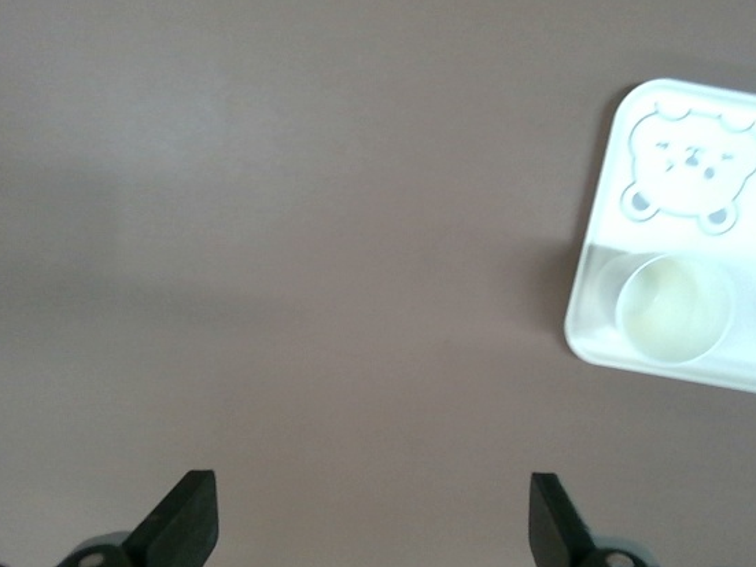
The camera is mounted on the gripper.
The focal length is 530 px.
The cup is, relative to the gripper in this image, on the right.
Looking at the image, the tray located at (x=721, y=180) is positioned relative to the cup in this vertical direction: up.
The correct sideways move for the gripper to avoid the tray located at (x=721, y=180) is to the left.
